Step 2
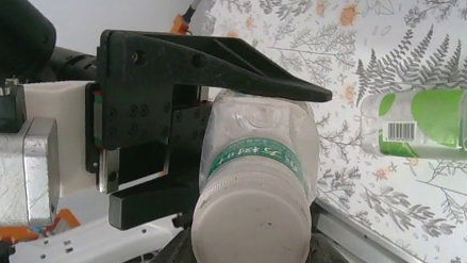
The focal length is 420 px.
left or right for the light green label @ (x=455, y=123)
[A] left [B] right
[B]
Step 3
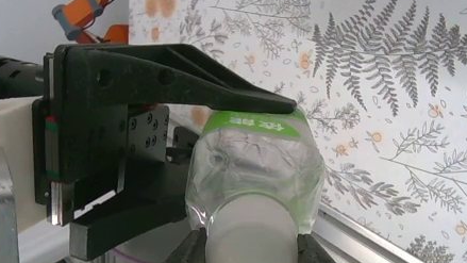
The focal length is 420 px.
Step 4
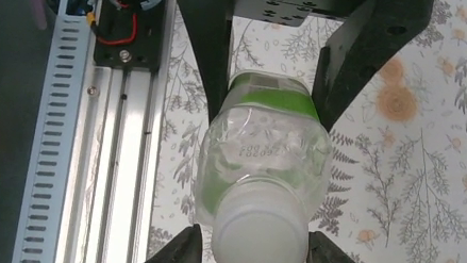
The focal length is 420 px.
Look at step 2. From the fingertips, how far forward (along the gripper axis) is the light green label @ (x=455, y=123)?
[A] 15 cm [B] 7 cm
[A]
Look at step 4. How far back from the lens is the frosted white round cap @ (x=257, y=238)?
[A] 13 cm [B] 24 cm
[A]
